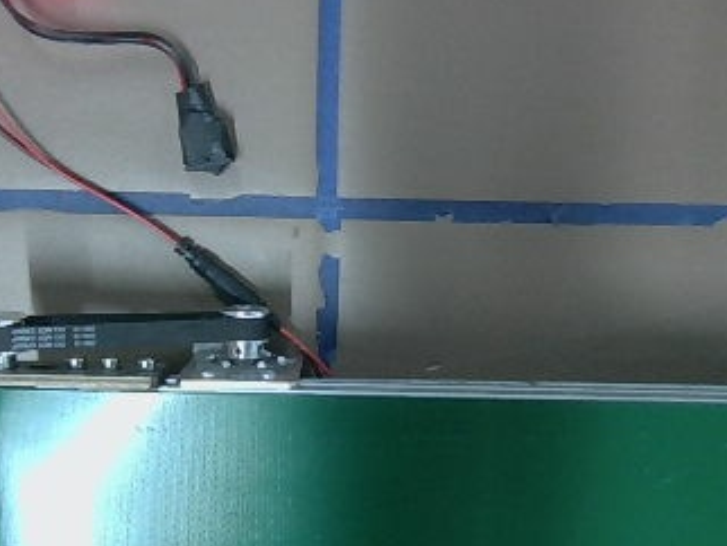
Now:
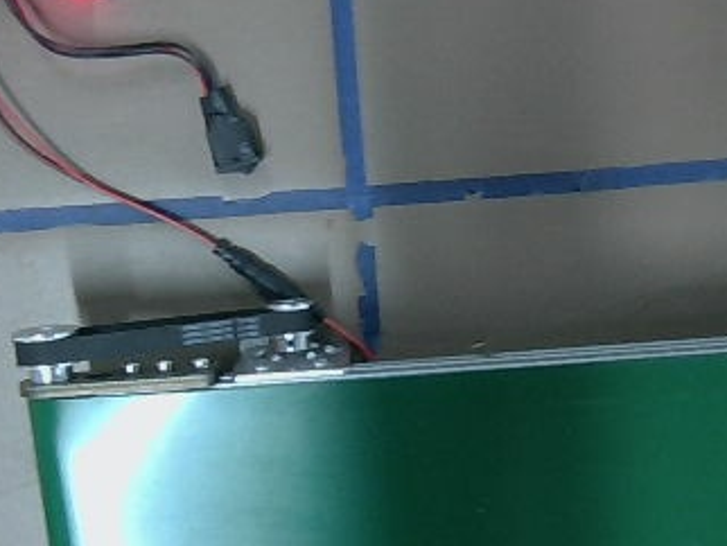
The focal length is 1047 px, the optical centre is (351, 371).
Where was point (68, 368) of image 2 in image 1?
[11, 357]
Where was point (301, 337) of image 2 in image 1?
[253, 345]
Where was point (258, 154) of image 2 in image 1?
[230, 155]
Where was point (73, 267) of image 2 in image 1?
[31, 252]
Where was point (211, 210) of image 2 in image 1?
[176, 207]
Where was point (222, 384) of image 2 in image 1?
[167, 387]
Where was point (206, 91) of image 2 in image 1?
[183, 86]
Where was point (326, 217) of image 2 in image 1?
[292, 225]
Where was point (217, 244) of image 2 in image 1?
[180, 243]
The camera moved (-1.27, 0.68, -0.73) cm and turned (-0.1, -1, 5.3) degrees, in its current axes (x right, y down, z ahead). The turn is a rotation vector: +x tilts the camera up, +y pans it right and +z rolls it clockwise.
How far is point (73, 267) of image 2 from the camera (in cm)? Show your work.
In image 1: (31, 252)
Lens distortion: small
Without the rotation = (31, 252) rotated by (0.1, 1, -5.3) degrees = (41, 280)
Shift in x = 41 − 73 = -32 px
Pixels from centre = 41 − 351 = -310 px
Depth = (focal length × move right − pixels from centre × move ahead) / shift = (1047 × (-1.27) − (-310) × (-0.73)) / (-32) = (-1329.69 − 226.3) / (-32) = -1555.99 / (-32) = 48.6 cm
